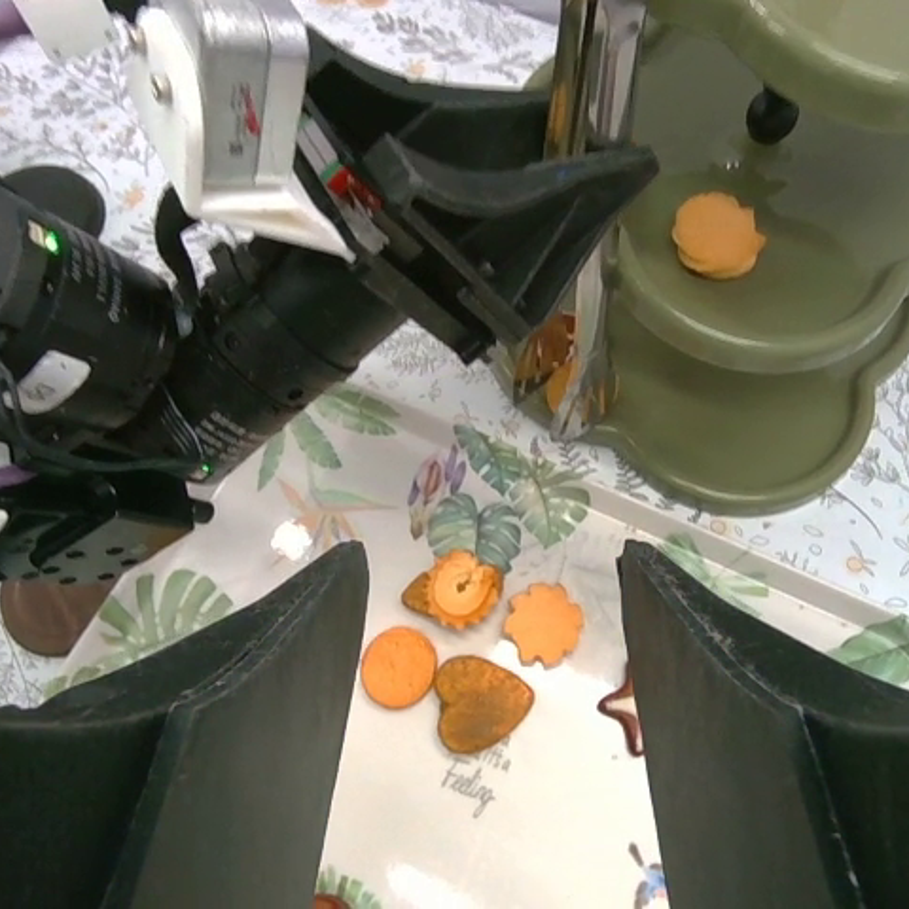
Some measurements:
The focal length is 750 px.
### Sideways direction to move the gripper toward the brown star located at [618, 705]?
right

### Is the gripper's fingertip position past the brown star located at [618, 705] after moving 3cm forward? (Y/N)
N

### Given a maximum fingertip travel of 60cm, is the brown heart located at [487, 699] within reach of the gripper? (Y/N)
Y

